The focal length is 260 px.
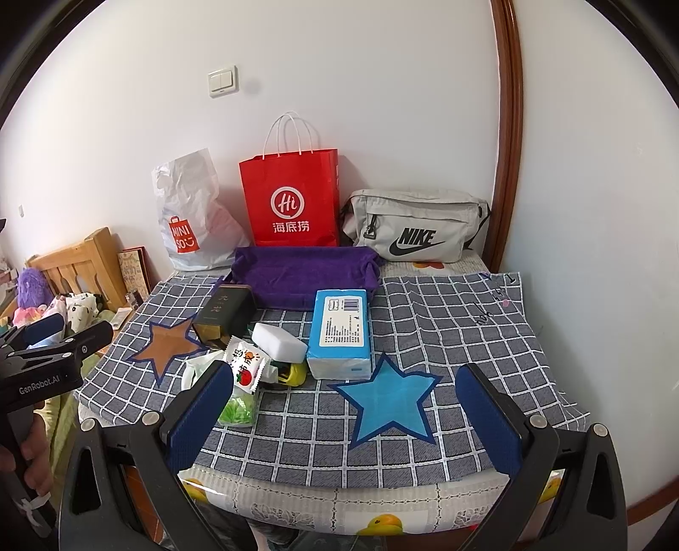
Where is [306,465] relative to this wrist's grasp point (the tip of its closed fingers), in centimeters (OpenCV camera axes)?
(-4.9, 18.4, 14.0)

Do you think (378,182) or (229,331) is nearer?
(229,331)

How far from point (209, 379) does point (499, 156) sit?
2.781ft

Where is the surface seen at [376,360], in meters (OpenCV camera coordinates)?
(0.051, 0.116, 0.412)

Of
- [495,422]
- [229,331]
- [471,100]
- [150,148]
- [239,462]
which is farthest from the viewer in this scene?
[150,148]

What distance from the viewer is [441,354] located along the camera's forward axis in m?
0.407

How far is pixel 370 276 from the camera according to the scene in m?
0.557

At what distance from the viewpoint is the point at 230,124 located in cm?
58.6

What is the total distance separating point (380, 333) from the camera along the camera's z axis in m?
0.459

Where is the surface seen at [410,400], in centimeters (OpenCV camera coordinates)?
(9.3, 16.0, 34.0)

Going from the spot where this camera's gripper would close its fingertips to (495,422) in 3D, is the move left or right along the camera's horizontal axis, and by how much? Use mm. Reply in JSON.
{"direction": "right", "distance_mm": 50}

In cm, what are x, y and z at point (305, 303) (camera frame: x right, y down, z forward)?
(-7.6, 3.0, 50.2)

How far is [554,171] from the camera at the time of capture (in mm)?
426

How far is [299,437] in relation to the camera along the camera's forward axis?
30.6 centimetres

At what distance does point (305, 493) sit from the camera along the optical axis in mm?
240

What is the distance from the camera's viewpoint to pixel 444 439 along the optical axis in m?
0.287

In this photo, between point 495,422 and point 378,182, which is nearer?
point 495,422

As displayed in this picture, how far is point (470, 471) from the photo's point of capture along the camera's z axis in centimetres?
24.3

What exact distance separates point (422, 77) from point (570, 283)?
0.636 m

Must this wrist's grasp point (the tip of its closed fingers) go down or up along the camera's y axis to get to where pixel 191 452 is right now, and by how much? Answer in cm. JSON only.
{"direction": "down", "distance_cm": 2.0}

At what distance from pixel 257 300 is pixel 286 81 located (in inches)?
22.76

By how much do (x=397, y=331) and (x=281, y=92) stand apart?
665 millimetres

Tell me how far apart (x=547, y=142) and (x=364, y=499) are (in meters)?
0.798

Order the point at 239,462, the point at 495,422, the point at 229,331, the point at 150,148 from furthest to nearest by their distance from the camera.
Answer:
the point at 150,148 → the point at 229,331 → the point at 239,462 → the point at 495,422

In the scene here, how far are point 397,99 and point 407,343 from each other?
2.004ft

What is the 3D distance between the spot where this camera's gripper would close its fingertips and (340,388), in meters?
0.262

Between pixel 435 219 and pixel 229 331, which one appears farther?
pixel 435 219
